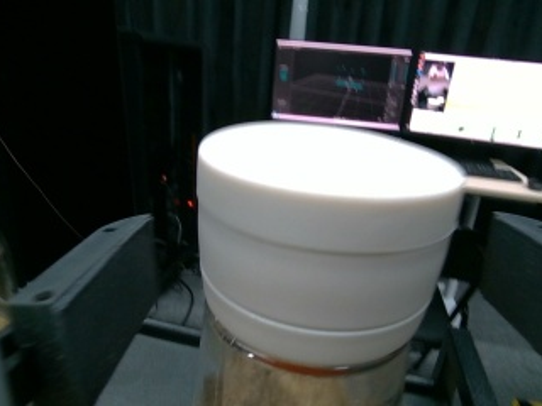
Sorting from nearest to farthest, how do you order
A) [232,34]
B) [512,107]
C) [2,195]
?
[2,195] < [512,107] < [232,34]

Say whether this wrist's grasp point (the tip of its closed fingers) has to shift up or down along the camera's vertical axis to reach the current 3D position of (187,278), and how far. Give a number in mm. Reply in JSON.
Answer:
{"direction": "down", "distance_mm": 399}

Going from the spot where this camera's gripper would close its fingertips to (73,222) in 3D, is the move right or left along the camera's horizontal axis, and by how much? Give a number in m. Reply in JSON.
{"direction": "left", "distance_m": 0.786}

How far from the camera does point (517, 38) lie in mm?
1640

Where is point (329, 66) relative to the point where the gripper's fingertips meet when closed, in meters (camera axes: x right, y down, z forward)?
(0.269, -0.663, 1.647)

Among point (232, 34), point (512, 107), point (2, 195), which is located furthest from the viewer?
point (232, 34)

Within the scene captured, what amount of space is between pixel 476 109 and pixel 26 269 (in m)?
2.057

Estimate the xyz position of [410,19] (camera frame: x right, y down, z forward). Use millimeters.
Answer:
(675, -888, 1740)

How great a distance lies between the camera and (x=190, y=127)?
203.4cm

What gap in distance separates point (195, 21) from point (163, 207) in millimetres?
979

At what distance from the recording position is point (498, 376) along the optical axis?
1.451m

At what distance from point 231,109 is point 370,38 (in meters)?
0.810

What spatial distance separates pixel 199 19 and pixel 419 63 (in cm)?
110.8

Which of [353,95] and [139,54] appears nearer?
[139,54]

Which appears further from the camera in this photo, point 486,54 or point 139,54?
point 486,54

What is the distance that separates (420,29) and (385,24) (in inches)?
6.76

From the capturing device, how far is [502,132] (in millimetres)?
1639

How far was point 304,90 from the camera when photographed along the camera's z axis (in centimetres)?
183.0

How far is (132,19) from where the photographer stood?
1.920 meters

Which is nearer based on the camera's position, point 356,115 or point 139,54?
point 139,54

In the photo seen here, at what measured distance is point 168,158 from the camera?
204.2 cm

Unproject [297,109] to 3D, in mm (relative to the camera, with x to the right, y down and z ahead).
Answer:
(136, -480, 1875)

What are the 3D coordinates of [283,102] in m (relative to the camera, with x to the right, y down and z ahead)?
(0.067, -0.515, 1.878)

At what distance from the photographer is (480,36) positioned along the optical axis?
168.7 centimetres

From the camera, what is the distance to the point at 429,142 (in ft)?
6.080

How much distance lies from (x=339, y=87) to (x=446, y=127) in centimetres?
54.6

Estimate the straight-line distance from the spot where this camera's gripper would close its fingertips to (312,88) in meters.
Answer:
1.811
